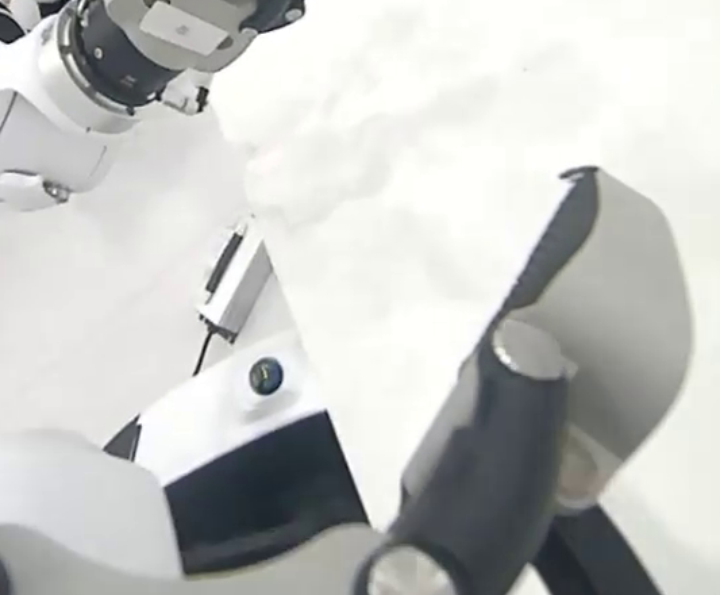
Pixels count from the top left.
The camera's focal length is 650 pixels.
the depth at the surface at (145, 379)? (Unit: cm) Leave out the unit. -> 147.1
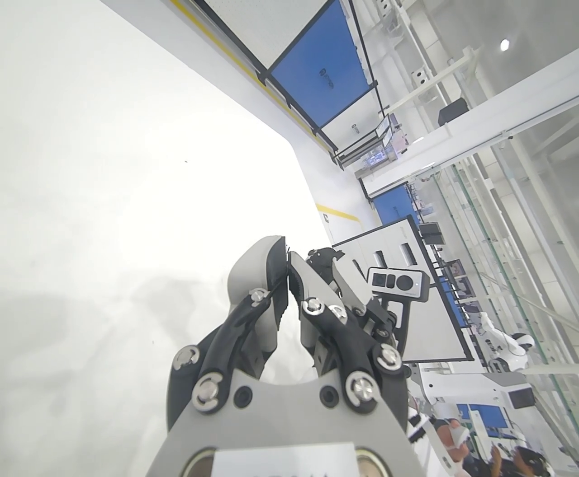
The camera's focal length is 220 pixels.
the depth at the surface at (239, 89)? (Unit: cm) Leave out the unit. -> 169.4
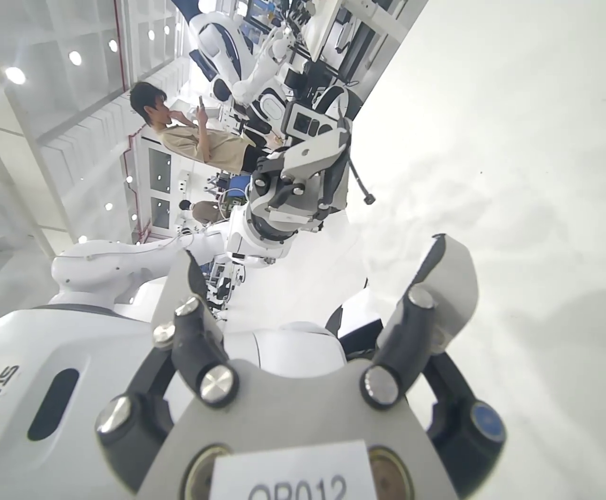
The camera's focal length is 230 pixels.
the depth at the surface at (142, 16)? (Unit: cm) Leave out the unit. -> 409.4
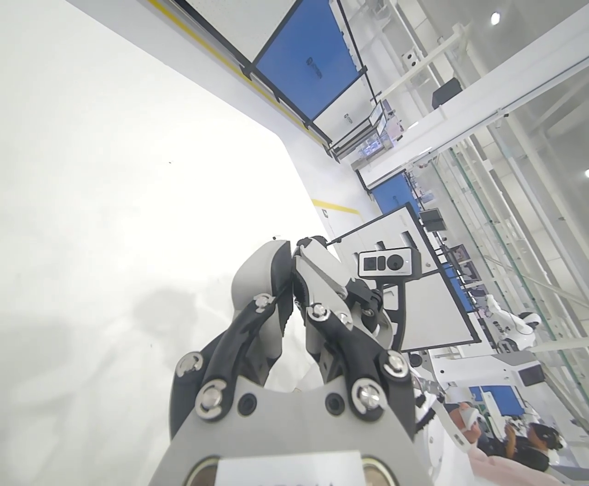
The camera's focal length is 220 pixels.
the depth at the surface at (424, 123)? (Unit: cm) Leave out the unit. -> 277.4
